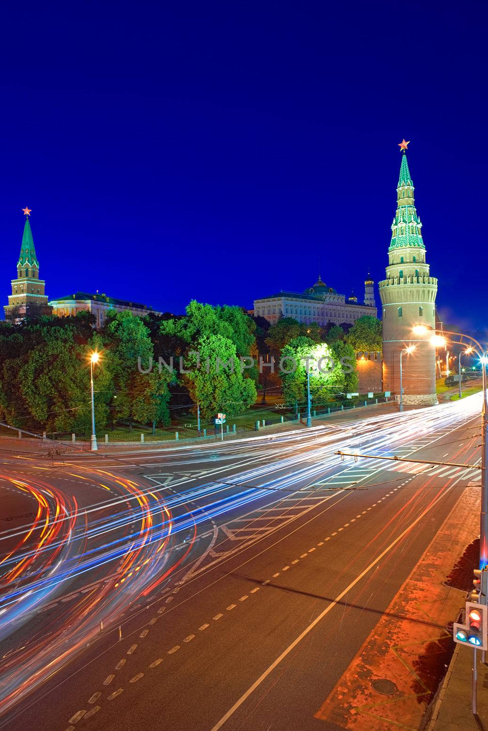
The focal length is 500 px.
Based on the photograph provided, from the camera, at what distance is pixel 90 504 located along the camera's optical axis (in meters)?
23.5

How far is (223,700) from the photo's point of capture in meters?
9.61

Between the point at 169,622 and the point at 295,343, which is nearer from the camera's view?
the point at 169,622

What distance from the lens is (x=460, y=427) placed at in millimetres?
46429

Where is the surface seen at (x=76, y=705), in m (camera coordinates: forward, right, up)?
(9.61, -3.22, -6.55)

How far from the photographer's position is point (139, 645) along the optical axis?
1154 centimetres

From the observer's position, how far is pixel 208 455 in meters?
35.8

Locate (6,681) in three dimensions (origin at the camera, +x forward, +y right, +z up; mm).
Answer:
(10401, -4954, -6586)

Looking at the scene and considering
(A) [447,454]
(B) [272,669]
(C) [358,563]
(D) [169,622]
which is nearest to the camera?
(B) [272,669]

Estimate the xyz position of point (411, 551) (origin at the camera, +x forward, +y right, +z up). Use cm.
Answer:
(1706, 571, -638)

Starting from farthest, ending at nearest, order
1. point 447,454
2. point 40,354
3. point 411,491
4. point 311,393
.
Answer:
point 311,393 > point 40,354 > point 447,454 > point 411,491

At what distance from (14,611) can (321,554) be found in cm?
939

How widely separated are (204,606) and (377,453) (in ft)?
75.5

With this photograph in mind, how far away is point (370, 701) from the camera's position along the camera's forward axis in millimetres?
9658

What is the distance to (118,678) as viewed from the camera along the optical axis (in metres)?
10.4

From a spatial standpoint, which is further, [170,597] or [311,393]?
[311,393]

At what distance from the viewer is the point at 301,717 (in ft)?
30.2

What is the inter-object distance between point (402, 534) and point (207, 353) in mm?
30573

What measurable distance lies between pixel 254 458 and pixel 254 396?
17095 mm

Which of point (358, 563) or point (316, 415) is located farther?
point (316, 415)

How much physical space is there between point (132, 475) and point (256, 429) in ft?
69.9

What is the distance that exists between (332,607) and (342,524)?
22.1 ft

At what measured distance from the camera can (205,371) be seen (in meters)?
46.4
